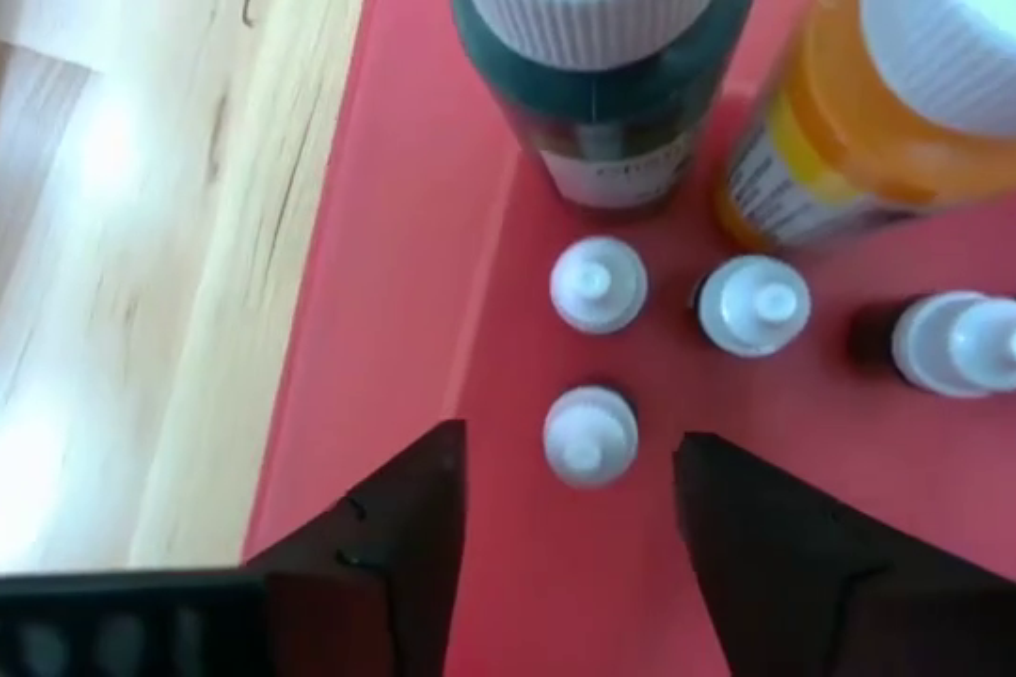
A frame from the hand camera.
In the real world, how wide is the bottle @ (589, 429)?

0.016 m

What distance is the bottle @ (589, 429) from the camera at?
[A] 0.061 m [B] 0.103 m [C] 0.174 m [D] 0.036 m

B

